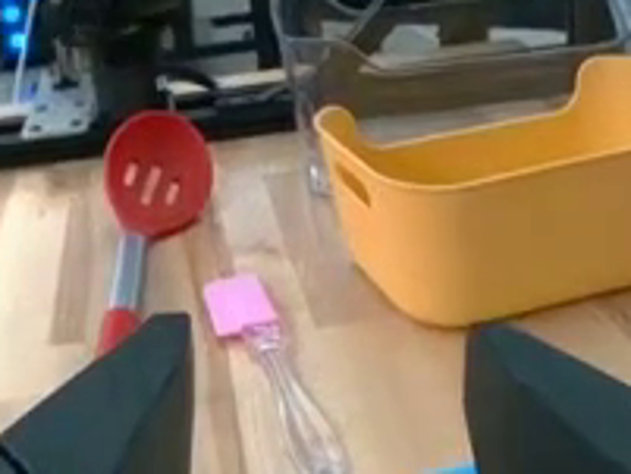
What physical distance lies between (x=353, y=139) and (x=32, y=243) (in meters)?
0.212

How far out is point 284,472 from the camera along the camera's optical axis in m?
0.413

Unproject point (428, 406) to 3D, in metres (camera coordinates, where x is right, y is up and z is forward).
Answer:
(0.047, -0.072, 0.445)

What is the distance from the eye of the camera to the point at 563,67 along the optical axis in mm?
685

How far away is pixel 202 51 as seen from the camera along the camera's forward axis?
0.839 m

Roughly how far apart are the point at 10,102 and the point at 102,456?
82.8cm

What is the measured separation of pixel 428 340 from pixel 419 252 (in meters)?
0.044

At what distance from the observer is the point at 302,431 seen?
43.5 cm

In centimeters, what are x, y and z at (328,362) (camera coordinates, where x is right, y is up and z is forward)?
(0.5, -5.8, 48.1)

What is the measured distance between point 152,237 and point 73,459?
0.551m

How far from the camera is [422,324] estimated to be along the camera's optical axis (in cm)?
50.4

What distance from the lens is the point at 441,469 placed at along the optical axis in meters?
0.409

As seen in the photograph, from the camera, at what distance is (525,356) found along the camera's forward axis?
97mm

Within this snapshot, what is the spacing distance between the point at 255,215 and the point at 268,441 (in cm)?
23.0

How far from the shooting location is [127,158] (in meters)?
0.618

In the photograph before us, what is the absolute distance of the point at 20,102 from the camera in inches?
32.39

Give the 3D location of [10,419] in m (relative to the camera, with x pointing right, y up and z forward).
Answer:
(-0.139, -0.082, 0.456)
